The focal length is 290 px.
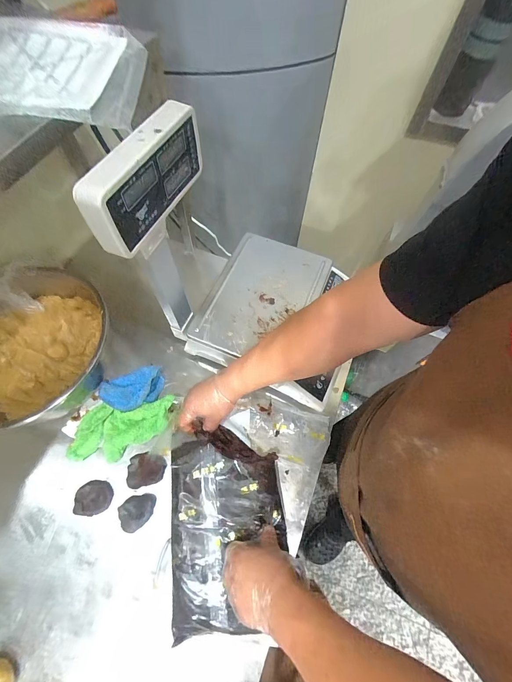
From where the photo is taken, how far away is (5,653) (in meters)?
0.464

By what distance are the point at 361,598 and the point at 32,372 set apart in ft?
4.555

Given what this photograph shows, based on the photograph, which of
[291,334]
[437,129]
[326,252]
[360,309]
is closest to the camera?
[360,309]

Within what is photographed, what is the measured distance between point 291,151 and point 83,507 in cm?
138.1

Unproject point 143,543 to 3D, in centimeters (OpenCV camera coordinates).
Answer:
(-20.5, 37.0, 52.5)

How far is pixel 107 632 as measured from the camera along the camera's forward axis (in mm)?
479

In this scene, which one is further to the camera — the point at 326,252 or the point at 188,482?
the point at 326,252

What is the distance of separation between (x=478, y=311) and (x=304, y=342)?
0.200 m

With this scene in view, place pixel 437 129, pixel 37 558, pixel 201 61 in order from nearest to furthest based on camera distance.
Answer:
1. pixel 37 558
2. pixel 201 61
3. pixel 437 129

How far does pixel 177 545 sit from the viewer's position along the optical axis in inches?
18.85

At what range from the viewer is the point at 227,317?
585mm

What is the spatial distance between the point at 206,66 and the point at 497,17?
2.352 feet

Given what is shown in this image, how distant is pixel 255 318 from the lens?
1.928 feet

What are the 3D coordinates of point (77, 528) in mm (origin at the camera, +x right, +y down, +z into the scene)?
(-334, 351, 537)

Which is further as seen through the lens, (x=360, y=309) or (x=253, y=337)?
(x=253, y=337)

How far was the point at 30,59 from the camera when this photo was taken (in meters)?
0.395

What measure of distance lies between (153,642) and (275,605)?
28.9 centimetres

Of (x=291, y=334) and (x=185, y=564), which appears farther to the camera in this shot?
(x=185, y=564)

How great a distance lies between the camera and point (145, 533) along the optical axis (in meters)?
0.534

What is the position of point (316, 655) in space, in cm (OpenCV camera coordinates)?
(6.1, 31.3, 28.6)

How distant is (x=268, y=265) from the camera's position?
2.088 feet

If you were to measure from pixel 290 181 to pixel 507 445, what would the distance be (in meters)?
1.387

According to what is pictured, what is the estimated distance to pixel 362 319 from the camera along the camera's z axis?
343 mm
